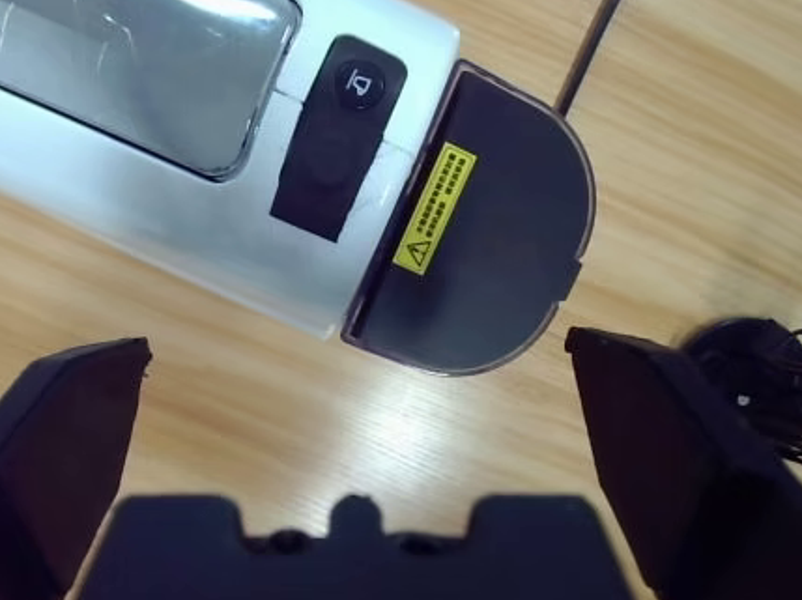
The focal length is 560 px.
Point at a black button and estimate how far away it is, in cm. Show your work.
Pixel: (359, 83)
Edge pixels: (335, 85), (384, 85)
Apparent size = 384 − 335 = 49 px
Real size ≈ 1.2 cm
Distance from the camera = focal length × real size ÷ apparent size = 560 × 1.2 ÷ 49 = 13.7 cm
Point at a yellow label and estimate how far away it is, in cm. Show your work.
Pixel: (434, 208)
Edge pixels: (407, 270), (461, 149)
Apparent size = √((461 − 407)² + (270 − 149)²) = 133 px
Real size ≈ 4.6 cm
Distance from the camera = focal length × real size ÷ apparent size = 560 × 4.6 ÷ 133 = 19.4 cm
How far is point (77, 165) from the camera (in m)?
0.150
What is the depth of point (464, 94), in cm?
19.2
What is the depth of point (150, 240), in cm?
16.6
